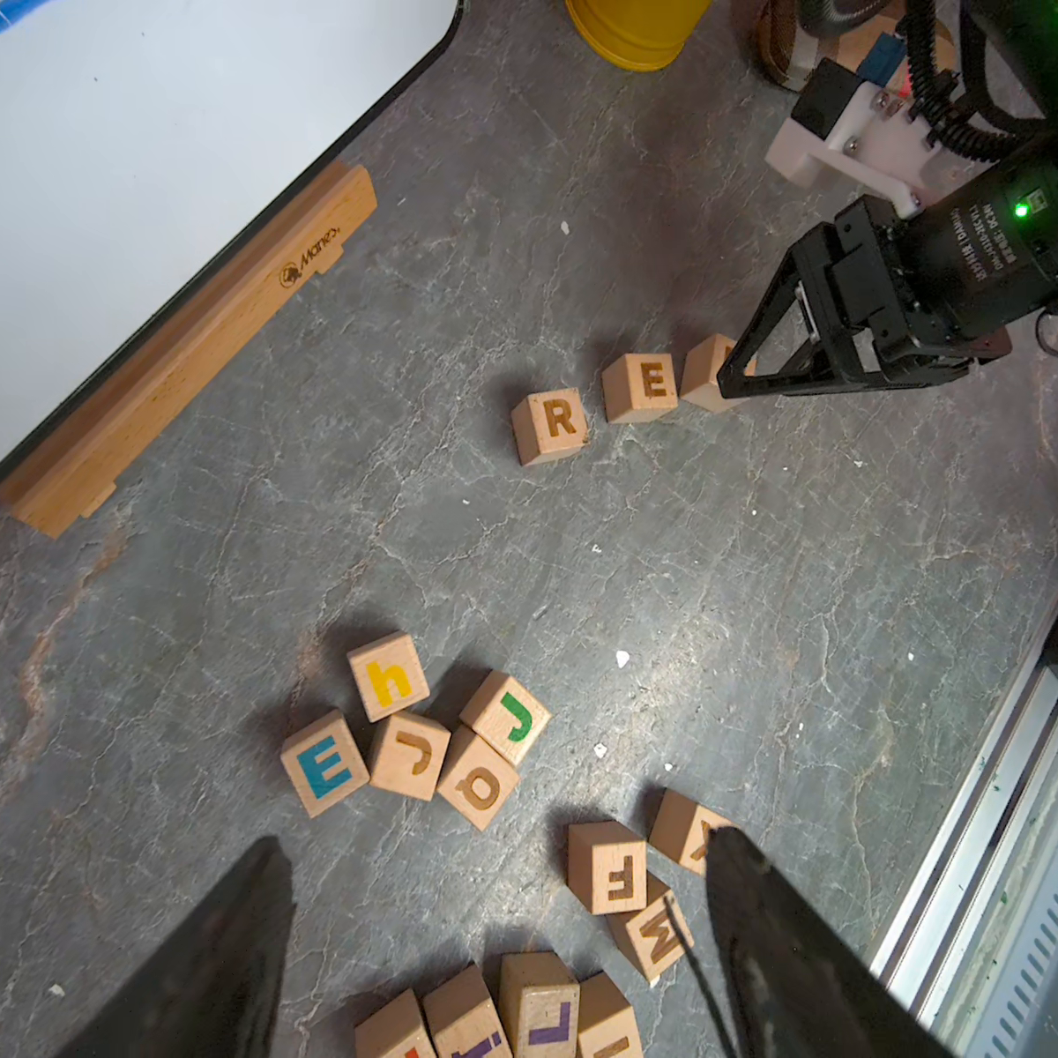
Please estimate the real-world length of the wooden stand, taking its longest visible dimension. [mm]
189 millimetres
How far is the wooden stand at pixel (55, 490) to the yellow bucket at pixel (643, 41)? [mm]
396 millimetres
